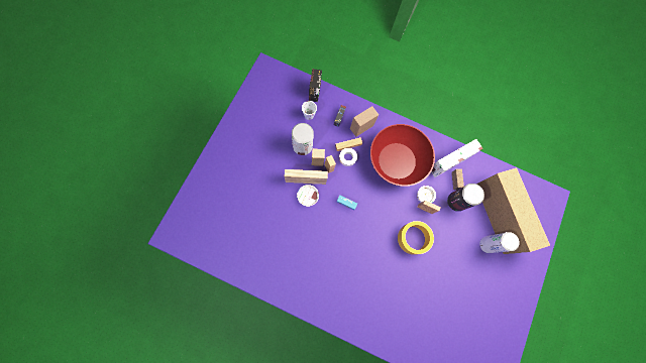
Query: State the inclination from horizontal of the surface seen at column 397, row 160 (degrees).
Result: 0 degrees
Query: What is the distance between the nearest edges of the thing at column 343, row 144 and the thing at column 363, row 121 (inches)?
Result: 0.5 inches
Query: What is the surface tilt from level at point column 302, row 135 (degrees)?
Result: 1 degree
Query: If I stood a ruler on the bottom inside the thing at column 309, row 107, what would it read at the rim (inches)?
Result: 2.2 inches
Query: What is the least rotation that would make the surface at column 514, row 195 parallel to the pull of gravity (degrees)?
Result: 90 degrees
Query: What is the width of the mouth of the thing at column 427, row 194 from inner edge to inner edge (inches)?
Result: 1.9 inches
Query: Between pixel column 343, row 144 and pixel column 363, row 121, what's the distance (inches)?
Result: 4.2 inches
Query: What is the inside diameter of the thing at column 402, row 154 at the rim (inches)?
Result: 7.7 inches
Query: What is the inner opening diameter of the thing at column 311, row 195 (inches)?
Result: 2.5 inches
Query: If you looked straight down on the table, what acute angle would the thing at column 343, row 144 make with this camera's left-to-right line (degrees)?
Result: 16 degrees
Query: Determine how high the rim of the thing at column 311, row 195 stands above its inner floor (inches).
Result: 0.4 inches
